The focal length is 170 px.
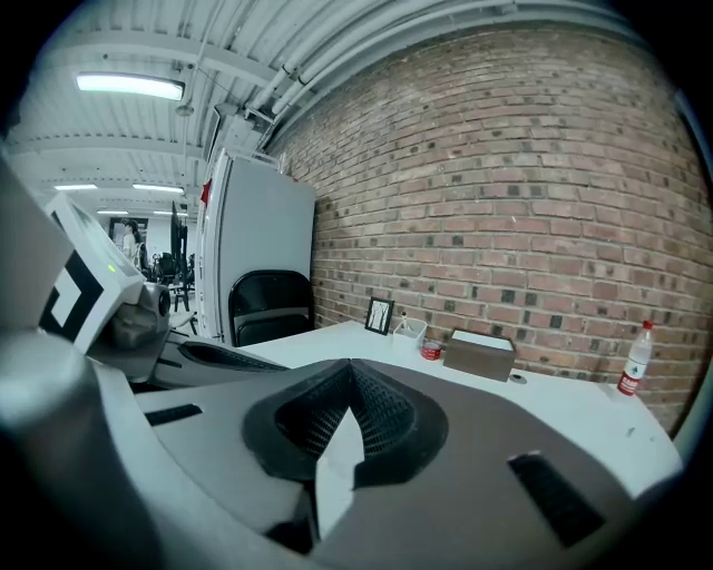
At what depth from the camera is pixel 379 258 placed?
75.0 centimetres

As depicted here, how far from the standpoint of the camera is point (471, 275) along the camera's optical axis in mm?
507

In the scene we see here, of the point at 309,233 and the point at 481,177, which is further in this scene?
the point at 309,233

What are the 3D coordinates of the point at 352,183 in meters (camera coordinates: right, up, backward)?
(-0.013, 0.527, -0.840)

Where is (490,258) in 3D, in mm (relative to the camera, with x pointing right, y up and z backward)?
(446, 70, -464)

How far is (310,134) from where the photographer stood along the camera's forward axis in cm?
112.4

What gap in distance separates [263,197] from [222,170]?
22.7 centimetres

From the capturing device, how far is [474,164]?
1.519 ft

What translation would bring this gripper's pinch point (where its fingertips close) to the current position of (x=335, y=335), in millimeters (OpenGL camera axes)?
(-71, -175, -559)

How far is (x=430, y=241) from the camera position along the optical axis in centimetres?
59.8

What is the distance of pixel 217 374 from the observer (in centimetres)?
7.2

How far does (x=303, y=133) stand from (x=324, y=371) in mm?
1828

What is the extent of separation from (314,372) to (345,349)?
0.517m

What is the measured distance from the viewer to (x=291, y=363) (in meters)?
0.444

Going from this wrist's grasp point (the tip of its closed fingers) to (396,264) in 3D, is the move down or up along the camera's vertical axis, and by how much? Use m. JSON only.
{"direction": "up", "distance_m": 0.119}

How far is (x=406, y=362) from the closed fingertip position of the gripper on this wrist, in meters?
0.462

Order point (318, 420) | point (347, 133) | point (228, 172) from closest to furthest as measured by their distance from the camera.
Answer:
1. point (318, 420)
2. point (228, 172)
3. point (347, 133)

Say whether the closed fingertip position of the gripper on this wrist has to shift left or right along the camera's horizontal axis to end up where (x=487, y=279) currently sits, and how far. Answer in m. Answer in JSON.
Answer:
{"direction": "right", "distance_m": 0.445}

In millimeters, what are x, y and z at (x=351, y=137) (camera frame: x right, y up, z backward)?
(-21, 860, -836)

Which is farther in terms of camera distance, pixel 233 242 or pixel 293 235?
pixel 293 235

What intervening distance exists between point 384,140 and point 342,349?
3.174ft

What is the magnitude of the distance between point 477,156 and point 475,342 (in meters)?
0.645

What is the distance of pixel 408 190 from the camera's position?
0.644 m

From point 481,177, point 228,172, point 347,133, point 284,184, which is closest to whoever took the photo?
point 481,177

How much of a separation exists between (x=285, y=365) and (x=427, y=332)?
515 millimetres

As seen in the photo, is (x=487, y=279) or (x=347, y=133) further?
(x=347, y=133)

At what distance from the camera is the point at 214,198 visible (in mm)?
546
